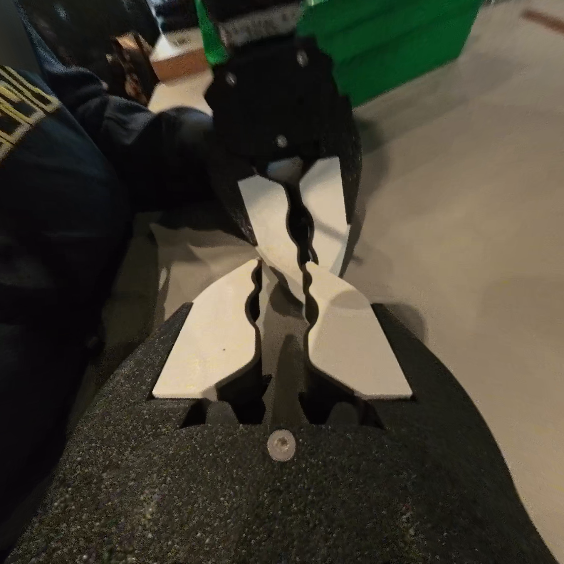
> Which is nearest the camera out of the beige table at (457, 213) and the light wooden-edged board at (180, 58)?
The beige table.
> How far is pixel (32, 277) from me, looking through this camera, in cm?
~13.1 cm.
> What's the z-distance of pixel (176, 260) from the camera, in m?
~0.224 m.
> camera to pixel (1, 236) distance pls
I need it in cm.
~12.1 cm.
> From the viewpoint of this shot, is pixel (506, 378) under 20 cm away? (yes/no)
Yes.
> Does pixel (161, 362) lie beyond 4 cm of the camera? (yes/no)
Yes.
